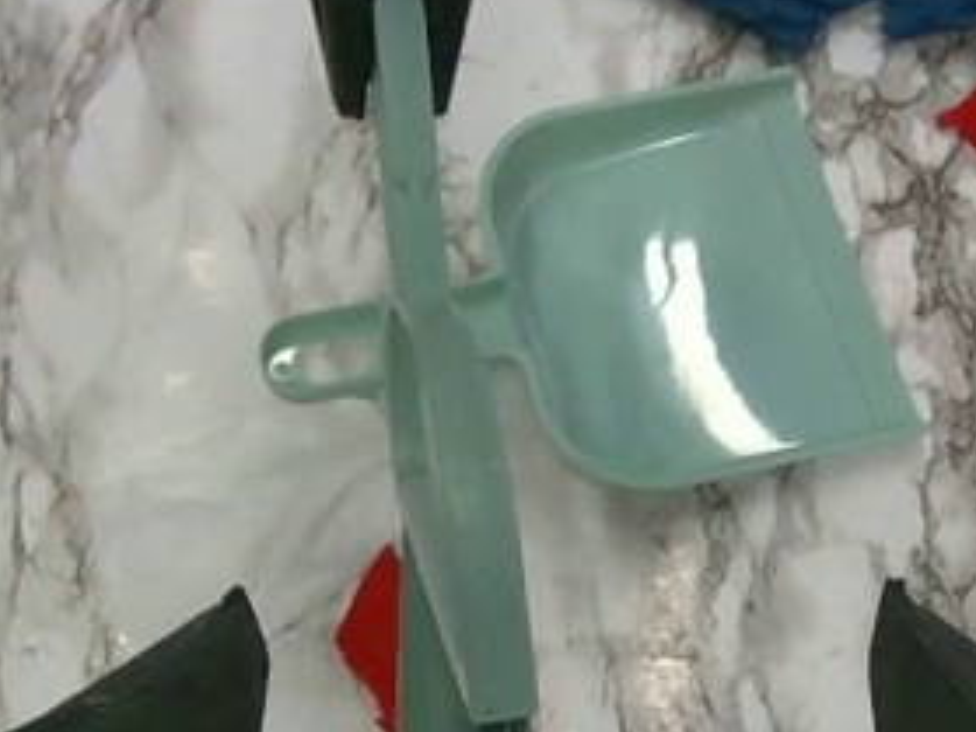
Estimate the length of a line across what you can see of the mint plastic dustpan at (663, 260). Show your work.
Actual size ≈ 13.6 cm
Opposite edges: (625, 98), (715, 480)
Apparent size = √((715 - 625)² + (480 - 98)²) = 392 px
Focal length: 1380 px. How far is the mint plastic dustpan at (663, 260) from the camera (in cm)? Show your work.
Depth = focal length × actual size / apparent size = 1380 × 13.6 / 392 = 47.9 cm
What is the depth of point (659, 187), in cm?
48.6
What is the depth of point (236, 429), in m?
0.453
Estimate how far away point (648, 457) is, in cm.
45.8
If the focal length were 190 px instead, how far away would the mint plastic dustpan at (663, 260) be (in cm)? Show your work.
Depth = focal length × actual size / apparent size = 190 × 13.6 / 392 = 6.6 cm
